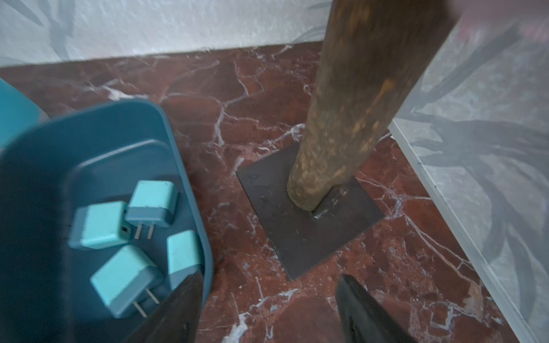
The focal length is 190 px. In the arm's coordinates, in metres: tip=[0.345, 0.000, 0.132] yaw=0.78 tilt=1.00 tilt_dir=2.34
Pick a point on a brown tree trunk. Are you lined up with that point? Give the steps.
Brown tree trunk: pixel (384, 39)
Where the gripper would land, going straight down: (266, 289)
Error right in the picture ≈ 0.044 m
Error up in the picture ≈ 0.077 m
Picture right, in the arm's axes = (cos(yaw), sin(yaw)) = (cos(0.78), sin(0.78)) = (0.711, 0.703)
Picture up, in the arm's axes = (-sin(yaw), cos(yaw)) = (-0.703, 0.711)
Move = error right × picture right + error up × picture up = 0.044 × (0.711, 0.703) + 0.077 × (-0.703, 0.711) = (-0.023, 0.086) m
Target = tip + move = (0.345, 0.000) + (-0.023, 0.086) = (0.322, 0.086) m
Length of the move = √((-0.023)² + 0.086²) = 0.089 m
Lined up (within 0.02 m)? 0.089 ≥ 0.02, so no
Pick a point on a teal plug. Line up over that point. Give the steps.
Teal plug: pixel (151, 207)
Where the gripper would land, going straight down: (266, 289)
Error right in the picture ≈ -0.127 m
Error up in the picture ≈ 0.071 m
Picture right, in the arm's axes = (cos(yaw), sin(yaw)) = (cos(0.78), sin(0.78)) = (0.711, 0.703)
Picture up, in the arm's axes = (-sin(yaw), cos(yaw)) = (-0.703, 0.711)
Move = error right × picture right + error up × picture up = -0.127 × (0.711, 0.703) + 0.071 × (-0.703, 0.711) = (-0.140, -0.039) m
Target = tip + move = (0.345, 0.000) + (-0.140, -0.039) = (0.205, -0.039) m
Length of the move = √((-0.140)² + (-0.039)²) = 0.145 m
Already lined up (within 0.02 m)? 0.145 ≥ 0.02, so no
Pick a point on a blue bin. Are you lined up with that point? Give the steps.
Blue bin: pixel (77, 162)
Where the gripper would land, going straight down: (266, 289)
Error right in the picture ≈ -0.247 m
Error up in the picture ≈ 0.131 m
Picture right, in the arm's axes = (cos(yaw), sin(yaw)) = (cos(0.78), sin(0.78)) = (0.711, 0.703)
Picture up, in the arm's axes = (-sin(yaw), cos(yaw)) = (-0.703, 0.711)
Move = error right × picture right + error up × picture up = -0.247 × (0.711, 0.703) + 0.131 × (-0.703, 0.711) = (-0.268, -0.080) m
Target = tip + move = (0.345, 0.000) + (-0.268, -0.080) = (0.077, -0.080) m
Length of the move = √((-0.268)² + (-0.080)²) = 0.280 m
Lined up (within 0.02 m)? 0.280 ≥ 0.02, so no
